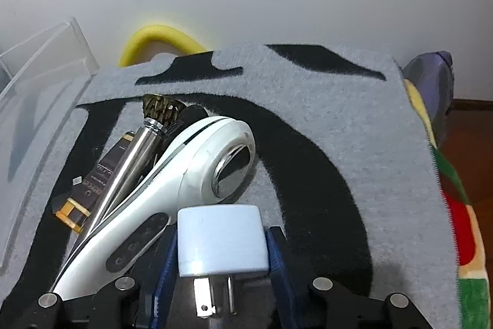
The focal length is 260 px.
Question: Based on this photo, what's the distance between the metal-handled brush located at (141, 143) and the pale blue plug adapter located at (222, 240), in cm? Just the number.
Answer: 7.9

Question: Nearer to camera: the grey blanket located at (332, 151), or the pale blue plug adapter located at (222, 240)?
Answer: pale blue plug adapter

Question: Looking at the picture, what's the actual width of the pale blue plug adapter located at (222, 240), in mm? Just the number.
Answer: 36

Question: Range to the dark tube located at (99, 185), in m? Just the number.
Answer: 0.152

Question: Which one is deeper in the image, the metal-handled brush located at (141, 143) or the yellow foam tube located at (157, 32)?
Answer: yellow foam tube

